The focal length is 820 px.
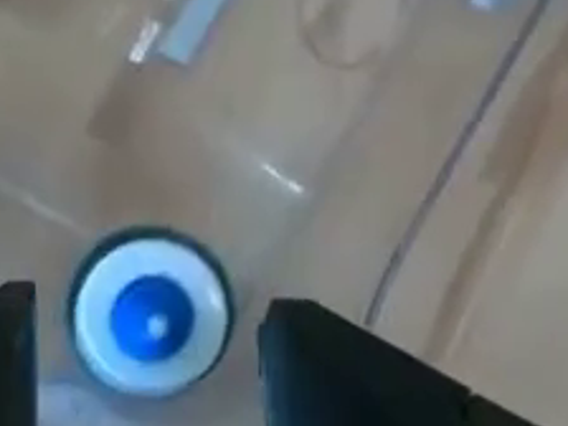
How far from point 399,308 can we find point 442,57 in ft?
0.303

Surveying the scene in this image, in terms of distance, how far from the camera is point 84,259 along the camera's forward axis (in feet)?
0.914

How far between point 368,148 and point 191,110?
64 millimetres

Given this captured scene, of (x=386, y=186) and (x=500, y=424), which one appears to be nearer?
(x=500, y=424)

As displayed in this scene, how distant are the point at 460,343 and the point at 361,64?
0.337 feet

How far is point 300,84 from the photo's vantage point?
30.5 centimetres

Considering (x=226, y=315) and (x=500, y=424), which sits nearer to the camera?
(x=500, y=424)

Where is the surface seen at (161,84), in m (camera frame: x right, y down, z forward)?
(-0.045, -0.046, 0.295)

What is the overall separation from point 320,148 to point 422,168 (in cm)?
3.6

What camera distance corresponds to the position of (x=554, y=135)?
319 millimetres

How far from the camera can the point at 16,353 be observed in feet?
0.263

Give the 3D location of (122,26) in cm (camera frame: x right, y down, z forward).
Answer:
(-5.9, -6.9, 29.6)

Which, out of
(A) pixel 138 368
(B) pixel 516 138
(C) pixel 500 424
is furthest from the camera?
(B) pixel 516 138

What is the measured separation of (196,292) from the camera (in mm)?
251

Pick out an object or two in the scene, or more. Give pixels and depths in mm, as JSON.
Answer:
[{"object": "blue-capped bottle", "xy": [150, 318], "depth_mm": 245}]

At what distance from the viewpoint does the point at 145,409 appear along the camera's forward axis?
10.86 inches

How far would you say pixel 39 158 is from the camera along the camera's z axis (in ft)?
0.925

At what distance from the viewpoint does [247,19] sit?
12.01 inches
